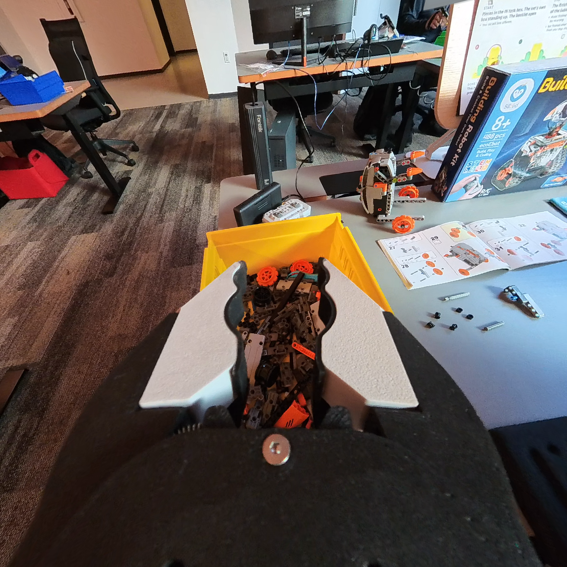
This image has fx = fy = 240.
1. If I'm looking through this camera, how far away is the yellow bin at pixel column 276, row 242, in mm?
About 394 mm.
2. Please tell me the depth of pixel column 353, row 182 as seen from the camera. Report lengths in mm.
Depth: 621 mm.
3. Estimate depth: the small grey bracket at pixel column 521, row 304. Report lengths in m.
Somewhere near 0.366 m.
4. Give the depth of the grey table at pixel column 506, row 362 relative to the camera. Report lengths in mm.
Depth: 315 mm.
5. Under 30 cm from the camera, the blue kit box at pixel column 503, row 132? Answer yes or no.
no
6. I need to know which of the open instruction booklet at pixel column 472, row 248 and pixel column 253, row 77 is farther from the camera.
The more distant is pixel column 253, row 77.
